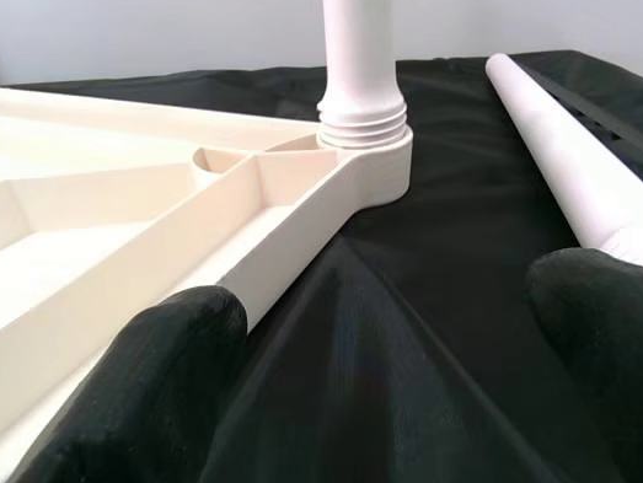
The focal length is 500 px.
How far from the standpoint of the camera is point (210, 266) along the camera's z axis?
0.762ft

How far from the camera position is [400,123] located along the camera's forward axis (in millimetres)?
283

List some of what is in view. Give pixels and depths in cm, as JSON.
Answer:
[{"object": "loose leg", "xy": [578, 162], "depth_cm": 22.3}]

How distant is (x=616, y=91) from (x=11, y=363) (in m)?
0.55

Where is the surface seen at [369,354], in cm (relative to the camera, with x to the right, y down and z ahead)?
(1.8, 4.3, 18.7)

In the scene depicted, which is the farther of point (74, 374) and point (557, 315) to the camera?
point (74, 374)

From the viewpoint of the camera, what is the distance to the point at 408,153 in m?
0.29

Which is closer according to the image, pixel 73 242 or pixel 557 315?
pixel 557 315

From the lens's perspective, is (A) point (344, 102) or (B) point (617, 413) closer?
(B) point (617, 413)

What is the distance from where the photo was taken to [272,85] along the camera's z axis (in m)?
0.53

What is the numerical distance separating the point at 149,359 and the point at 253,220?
0.20m

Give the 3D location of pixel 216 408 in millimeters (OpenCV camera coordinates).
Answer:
(-17, 28, 84)

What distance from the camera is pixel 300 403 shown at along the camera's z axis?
0.17 metres

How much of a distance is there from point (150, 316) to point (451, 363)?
12.9 cm

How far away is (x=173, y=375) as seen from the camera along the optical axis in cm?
7.0

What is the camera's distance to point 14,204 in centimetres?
27.0

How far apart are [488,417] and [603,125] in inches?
11.82

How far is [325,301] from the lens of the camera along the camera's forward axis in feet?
0.70
